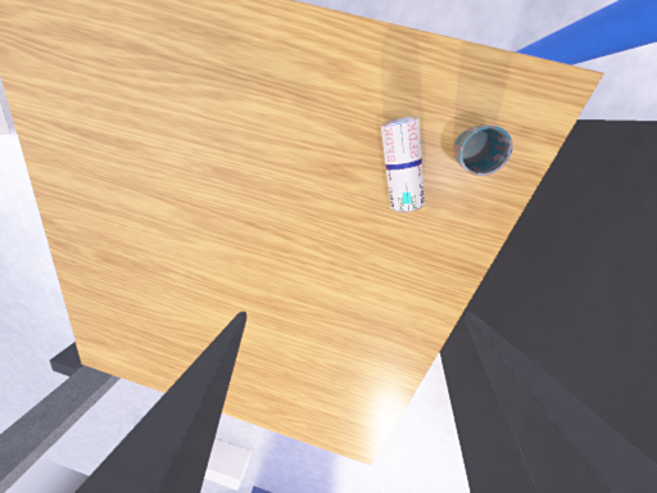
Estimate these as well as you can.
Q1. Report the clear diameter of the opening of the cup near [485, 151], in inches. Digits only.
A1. 2.2

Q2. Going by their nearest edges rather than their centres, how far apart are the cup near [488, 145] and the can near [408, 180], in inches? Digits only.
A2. 1.7

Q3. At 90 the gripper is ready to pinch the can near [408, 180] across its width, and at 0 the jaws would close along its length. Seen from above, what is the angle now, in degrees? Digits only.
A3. 78

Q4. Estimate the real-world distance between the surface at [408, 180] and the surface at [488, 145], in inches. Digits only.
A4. 5.0

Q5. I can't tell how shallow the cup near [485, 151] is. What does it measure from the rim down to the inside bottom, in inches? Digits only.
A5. 2.4

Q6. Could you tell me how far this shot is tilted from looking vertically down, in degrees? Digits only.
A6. 28

